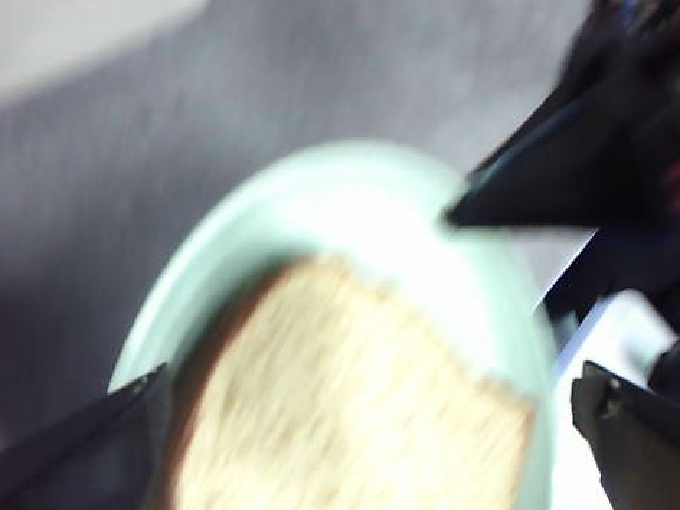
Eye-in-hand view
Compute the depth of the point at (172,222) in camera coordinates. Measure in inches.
14.4 in
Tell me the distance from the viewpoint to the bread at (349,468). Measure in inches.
6.3 in
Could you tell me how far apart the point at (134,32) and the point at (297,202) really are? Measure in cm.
19.5 cm
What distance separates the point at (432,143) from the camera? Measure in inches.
18.9 in
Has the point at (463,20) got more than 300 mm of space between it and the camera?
Yes
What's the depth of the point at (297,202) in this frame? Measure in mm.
232 mm
